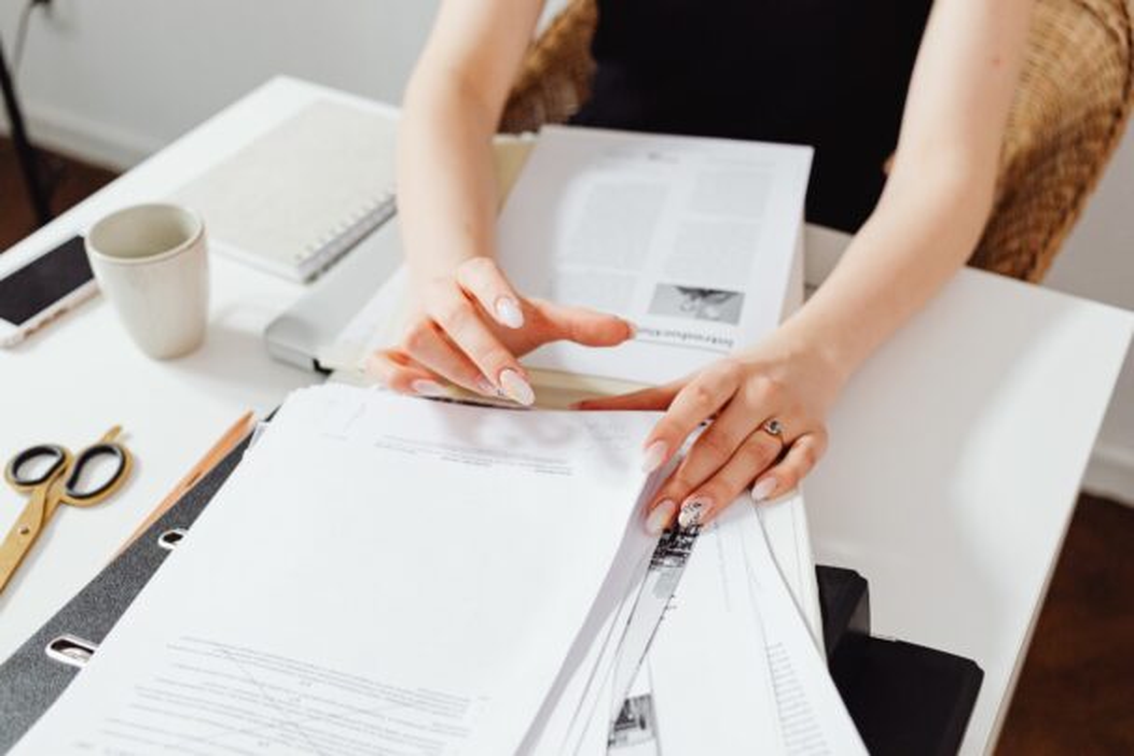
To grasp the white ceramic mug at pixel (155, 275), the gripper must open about 70 mm.
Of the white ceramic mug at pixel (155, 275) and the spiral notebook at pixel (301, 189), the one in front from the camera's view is the white ceramic mug.
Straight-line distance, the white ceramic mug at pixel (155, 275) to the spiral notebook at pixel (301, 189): 217 mm.
